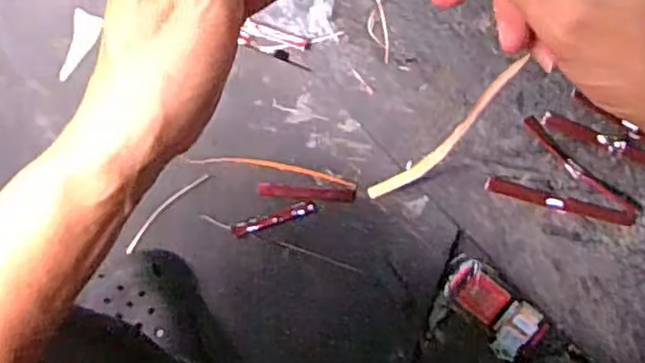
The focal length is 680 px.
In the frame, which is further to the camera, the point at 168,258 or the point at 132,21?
the point at 168,258

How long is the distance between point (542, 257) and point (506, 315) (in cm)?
7.3

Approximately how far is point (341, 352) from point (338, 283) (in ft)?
0.242

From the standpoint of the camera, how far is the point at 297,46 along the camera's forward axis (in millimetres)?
716

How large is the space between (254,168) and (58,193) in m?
0.454

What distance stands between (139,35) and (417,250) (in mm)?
509

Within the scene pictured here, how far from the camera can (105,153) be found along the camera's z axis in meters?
0.267

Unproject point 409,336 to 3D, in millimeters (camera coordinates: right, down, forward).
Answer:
(93, 165, 720)

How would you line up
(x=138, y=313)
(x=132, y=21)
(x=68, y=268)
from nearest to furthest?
1. (x=132, y=21)
2. (x=68, y=268)
3. (x=138, y=313)

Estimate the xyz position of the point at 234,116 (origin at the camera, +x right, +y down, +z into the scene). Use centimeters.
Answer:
(-9.3, -6.9, 71.5)

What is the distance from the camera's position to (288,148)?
72.1 cm

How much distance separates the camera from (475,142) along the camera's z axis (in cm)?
69.7

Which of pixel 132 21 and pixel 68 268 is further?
pixel 68 268

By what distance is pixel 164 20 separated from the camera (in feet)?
0.834

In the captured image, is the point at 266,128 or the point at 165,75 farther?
the point at 266,128

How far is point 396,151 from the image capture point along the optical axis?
705 millimetres

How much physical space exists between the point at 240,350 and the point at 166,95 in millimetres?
512

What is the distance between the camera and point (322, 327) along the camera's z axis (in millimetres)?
729

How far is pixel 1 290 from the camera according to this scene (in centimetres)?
27.7

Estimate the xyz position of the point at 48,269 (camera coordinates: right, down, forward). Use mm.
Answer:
(-115, 37, 285)

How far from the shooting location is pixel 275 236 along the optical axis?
72.9cm

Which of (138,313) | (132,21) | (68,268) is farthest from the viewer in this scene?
(138,313)

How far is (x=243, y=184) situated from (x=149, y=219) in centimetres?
10.4
